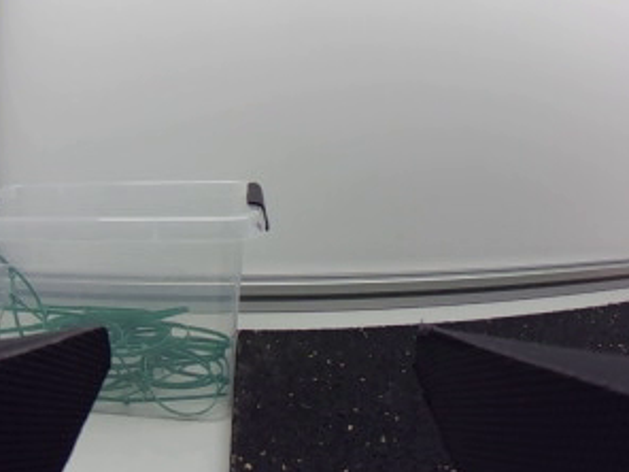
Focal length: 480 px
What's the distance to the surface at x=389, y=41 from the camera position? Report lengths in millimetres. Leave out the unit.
594
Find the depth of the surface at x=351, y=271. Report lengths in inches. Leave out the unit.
25.9
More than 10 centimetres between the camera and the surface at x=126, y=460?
yep
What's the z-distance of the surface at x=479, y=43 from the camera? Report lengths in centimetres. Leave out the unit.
61.0
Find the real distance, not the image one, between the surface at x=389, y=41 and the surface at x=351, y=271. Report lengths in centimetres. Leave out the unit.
31.3
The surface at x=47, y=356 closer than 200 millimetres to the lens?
yep
